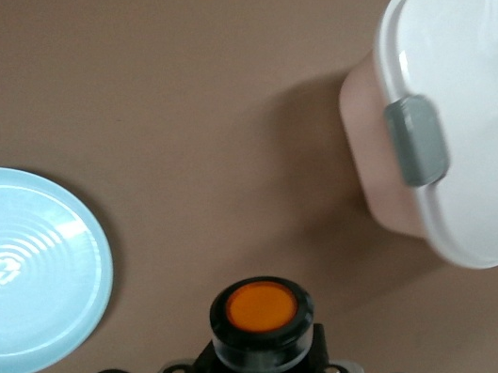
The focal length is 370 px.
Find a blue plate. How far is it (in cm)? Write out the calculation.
Pixel: (34, 271)
Edges: (50, 180), (50, 365)
Span in pixels = 365 - 180 = 185 px
Physical span ≈ 16.6 cm
Distance = focal length · physical span / span in pixels = 370 · 16.6 / 185 = 33.2 cm
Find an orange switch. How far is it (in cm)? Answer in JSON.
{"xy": [260, 313], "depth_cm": 11.9}
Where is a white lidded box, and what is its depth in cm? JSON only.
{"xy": [488, 113], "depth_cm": 28.7}
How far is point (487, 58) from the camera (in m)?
0.28
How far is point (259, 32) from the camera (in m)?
0.39
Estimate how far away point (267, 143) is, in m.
0.39
